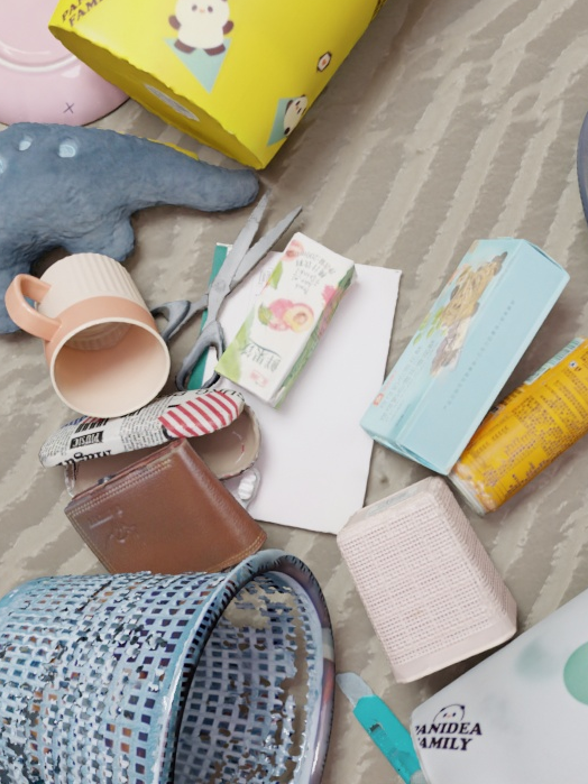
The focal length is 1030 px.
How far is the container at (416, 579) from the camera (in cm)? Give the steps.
Edge pixels: (391, 494), (464, 660)
Actual span ≈ 12.7 cm
Apparent span = √((464 − 391)² + (660 − 494)²) = 181 px
Depth = focal length × actual span / apparent span = 1030 × 12.7 / 181 = 72.3 cm
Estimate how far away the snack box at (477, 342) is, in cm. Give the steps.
Edge pixels: (533, 243), (399, 454)
Actual span ≈ 18.2 cm
Apparent span = √((533 − 399)² + (454 − 243)²) = 250 px
Depth = focal length × actual span / apparent span = 1030 × 18.2 / 250 = 75.0 cm
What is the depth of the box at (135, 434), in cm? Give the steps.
Edge pixels: (39, 457), (258, 425)
Actual span ≈ 16.3 cm
Apparent span = √((258 − 39)² + (457 − 425)²) = 221 px
Depth = focal length × actual span / apparent span = 1030 × 16.3 / 221 = 76.0 cm
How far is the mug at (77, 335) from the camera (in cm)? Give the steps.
Edge pixels: (50, 265), (138, 410)
Actual span ≈ 12.3 cm
Apparent span = √((138 − 50)² + (410 − 265)²) = 170 px
Depth = focal length × actual span / apparent span = 1030 × 12.3 / 170 = 74.5 cm
